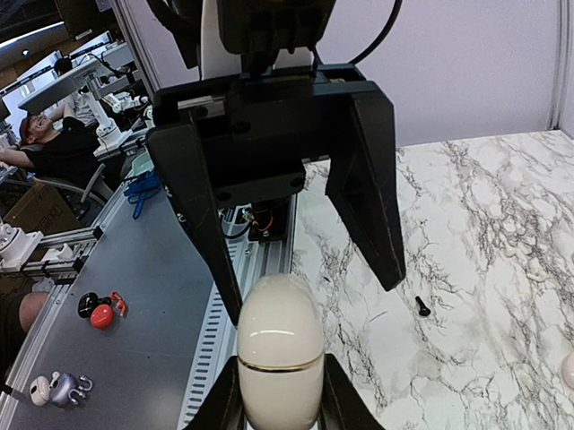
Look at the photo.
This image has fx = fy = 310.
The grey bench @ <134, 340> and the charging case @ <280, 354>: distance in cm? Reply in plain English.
Measured in 3D, the distance from the grey bench @ <134, 340> to the charging case @ <280, 354> is 45.3 cm.
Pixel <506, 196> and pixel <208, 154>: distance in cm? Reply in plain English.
Measured in 3D, the distance from pixel <506, 196> to pixel <208, 154> is 53.7 cm.
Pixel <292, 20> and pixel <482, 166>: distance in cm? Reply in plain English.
Measured in 3D, the distance from pixel <292, 20> to pixel <482, 166> is 60.4 cm.
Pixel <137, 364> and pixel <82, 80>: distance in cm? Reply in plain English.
Measured in 3D, the distance from pixel <137, 364> to pixel <82, 80> is 76.6 cm.
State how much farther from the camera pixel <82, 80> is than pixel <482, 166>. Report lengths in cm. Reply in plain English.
Pixel <82, 80> sits deeper in the scene than pixel <482, 166>, by 17.4 cm.
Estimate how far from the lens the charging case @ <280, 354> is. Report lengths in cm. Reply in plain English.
The camera is separated from the charging case @ <280, 354> by 7.6 cm.
